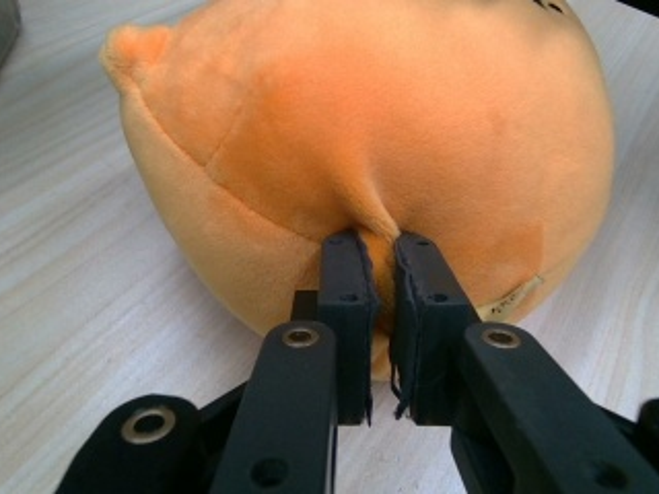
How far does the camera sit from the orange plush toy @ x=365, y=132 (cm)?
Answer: ~9.8 cm.
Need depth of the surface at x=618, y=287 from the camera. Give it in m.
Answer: ~0.180 m.
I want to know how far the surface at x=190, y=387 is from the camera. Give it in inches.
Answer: ~5.4 in.
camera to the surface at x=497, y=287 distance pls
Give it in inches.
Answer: ~4.0 in.
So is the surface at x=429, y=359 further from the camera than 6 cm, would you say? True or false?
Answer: True.
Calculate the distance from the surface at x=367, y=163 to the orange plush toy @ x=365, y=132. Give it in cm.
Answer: ~1.2 cm.
